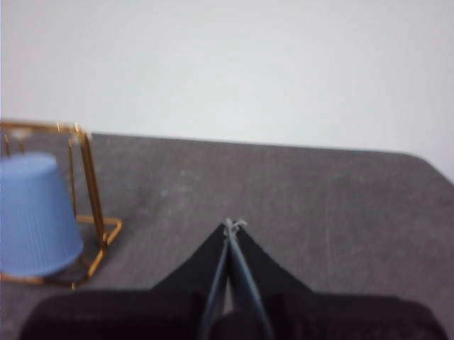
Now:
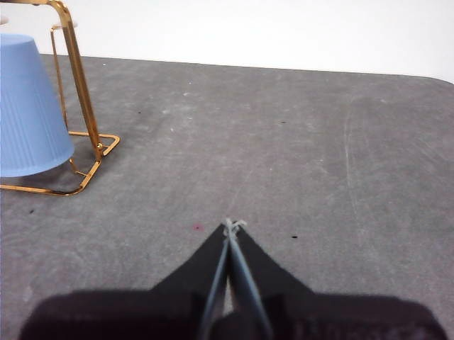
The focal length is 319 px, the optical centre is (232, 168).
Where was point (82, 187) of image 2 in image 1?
[88, 277]
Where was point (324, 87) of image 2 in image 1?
[308, 164]
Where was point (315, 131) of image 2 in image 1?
[299, 213]
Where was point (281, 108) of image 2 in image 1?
[269, 188]
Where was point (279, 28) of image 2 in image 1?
[267, 111]
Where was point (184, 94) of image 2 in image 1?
[181, 174]
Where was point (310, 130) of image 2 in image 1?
[295, 212]
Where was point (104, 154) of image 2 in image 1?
[108, 242]
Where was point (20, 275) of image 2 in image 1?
out of view
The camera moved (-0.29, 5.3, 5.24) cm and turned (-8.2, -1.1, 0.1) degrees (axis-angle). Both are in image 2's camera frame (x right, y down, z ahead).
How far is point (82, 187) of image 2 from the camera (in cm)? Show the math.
In image 1: (88, 277)
Lens distortion: small
Without the rotation = (88, 277) rotated by (8.2, 1.1, -0.1) degrees = (101, 228)
Disparity in y = 228 - 187 = 41 px
Pixels from centre = 228 - 168 = 60 px
Depth = (focal length * move down - pixels from centre * move ahead) / disparity = (319 * 5.3 - 60 * 5.24) / 41 = (1690.7 - 314.4) / 41 = 1376.3 / 41 = 33.6 cm
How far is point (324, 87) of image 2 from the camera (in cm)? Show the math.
In image 1: (308, 164)
Lens distortion: small
Without the rotation = (308, 164) rotated by (8.2, 1.1, -0.1) degrees = (315, 118)
Disparity in y = 118 - 87 = 31 px
Pixels from centre = 118 - 168 = -50 px
Depth = (focal length * move down - pixels from centre * move ahead) / disparity = (319 * 5.3 - (-50) * 5.24) / 31 = (1690.7 - (-262)) / 31 = 1952.7 / 31 = 63.0 cm
